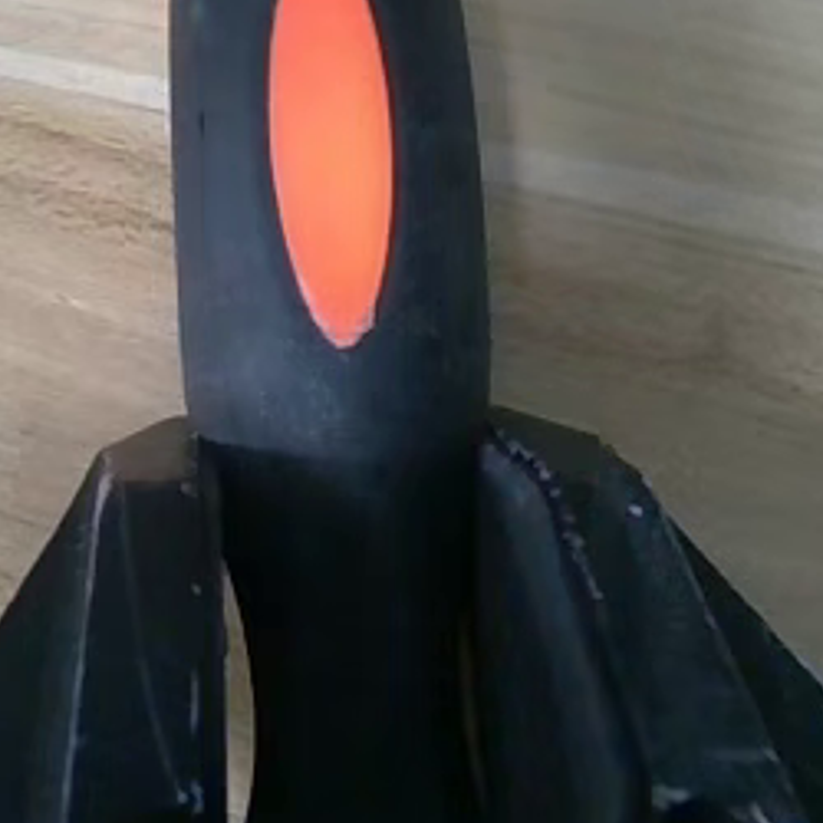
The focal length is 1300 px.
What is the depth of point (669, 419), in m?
0.113
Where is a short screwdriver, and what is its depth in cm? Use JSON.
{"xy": [320, 110], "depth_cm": 9.2}
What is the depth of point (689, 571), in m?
0.076
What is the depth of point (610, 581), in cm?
7.5
